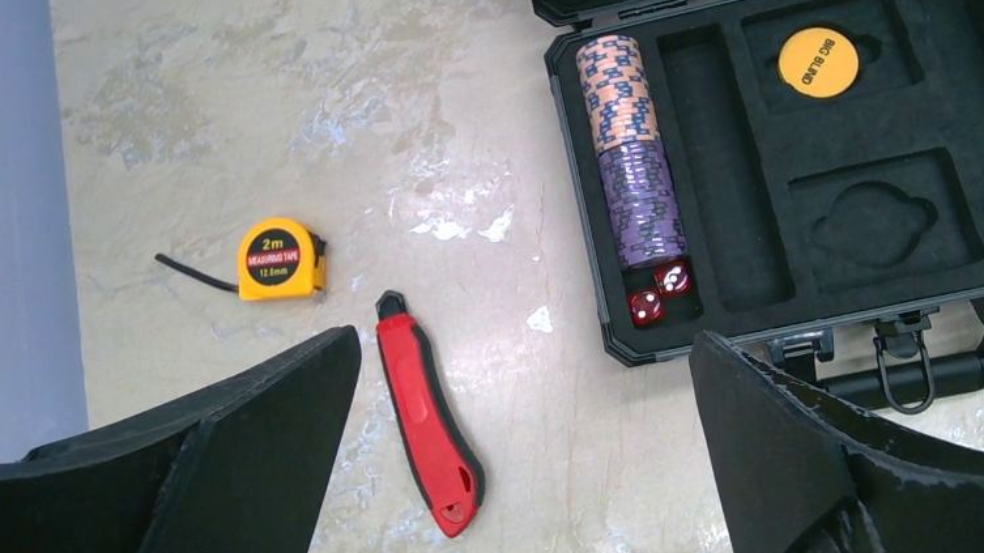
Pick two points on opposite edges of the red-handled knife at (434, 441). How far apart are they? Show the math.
True size ≈ 15.2 cm
Opposite edges: (377, 303), (468, 522)
Size in pixels = √((468 − 377)² + (522 − 303)²) = 237 px
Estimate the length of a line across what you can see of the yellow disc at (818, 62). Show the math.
True size ≈ 4.7 cm
Opposite edges: (779, 62), (857, 62)
Size in pixels = 857 − 779 = 78 px
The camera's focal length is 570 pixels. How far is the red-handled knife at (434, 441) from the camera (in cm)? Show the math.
Distance from the camera = focal length × true size / size in pixels = 570 × 15.2 / 237 = 36.6 cm
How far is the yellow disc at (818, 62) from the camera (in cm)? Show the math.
Distance from the camera = focal length × true size / size in pixels = 570 × 4.7 / 78 = 34.3 cm
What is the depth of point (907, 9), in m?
0.33
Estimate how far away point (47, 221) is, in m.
0.43
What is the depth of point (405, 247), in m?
0.40
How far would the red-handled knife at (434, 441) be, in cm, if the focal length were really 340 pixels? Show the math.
Distance from the camera = focal length × true size / size in pixels = 340 × 15.2 / 237 = 21.8 cm
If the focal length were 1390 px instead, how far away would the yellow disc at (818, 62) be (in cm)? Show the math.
Distance from the camera = focal length × true size / size in pixels = 1390 × 4.7 / 78 = 83.8 cm
